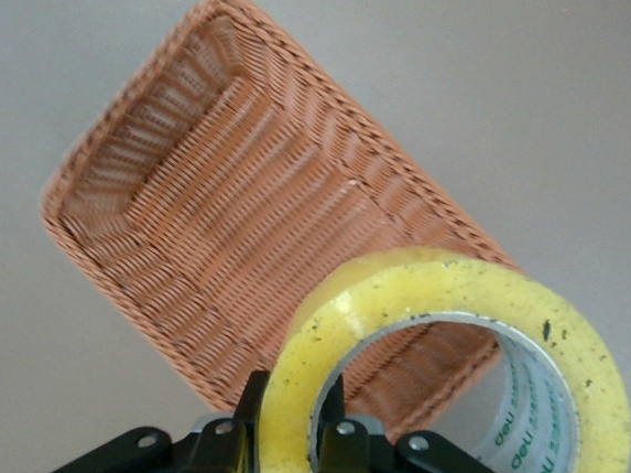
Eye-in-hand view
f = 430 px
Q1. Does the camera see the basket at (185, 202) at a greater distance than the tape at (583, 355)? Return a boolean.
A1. true

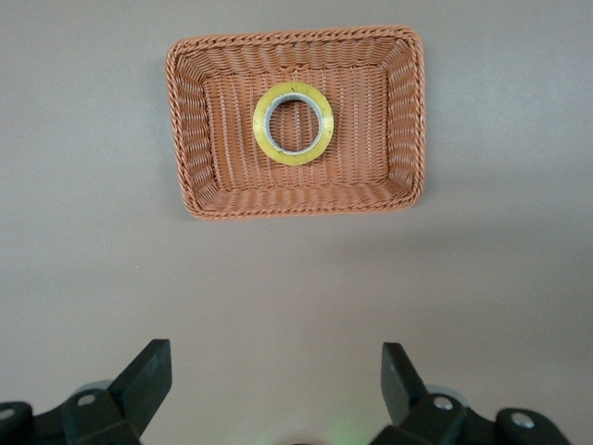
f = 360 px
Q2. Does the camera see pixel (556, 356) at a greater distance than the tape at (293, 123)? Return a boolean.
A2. true

